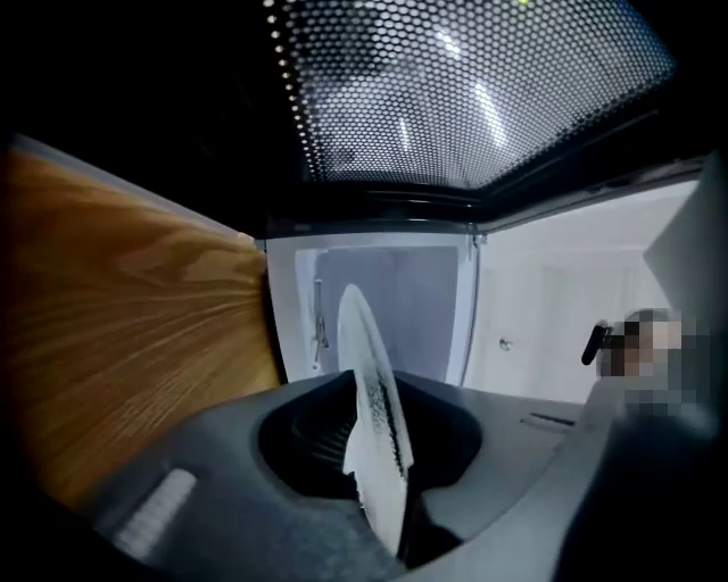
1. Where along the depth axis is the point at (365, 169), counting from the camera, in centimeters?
approx. 8.7 centimeters
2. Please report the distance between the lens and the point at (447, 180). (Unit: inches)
approx. 3.8 inches
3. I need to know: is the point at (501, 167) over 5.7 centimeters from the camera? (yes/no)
yes
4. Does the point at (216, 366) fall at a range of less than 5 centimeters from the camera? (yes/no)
no
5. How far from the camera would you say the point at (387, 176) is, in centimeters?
approx. 9.5 centimeters
